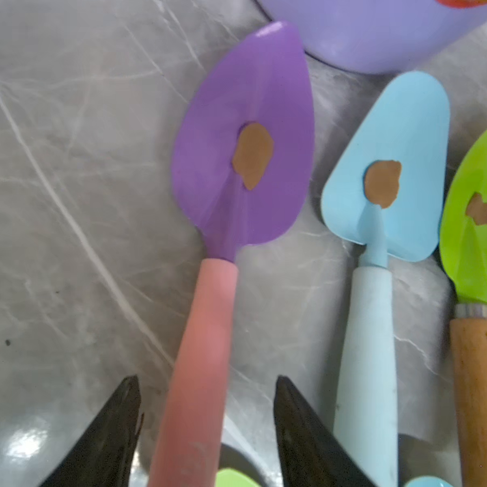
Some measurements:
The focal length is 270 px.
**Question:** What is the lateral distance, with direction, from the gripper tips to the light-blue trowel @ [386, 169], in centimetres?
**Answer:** 10.1 cm right

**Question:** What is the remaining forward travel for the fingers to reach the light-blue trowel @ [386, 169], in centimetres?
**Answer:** About 9.0 cm

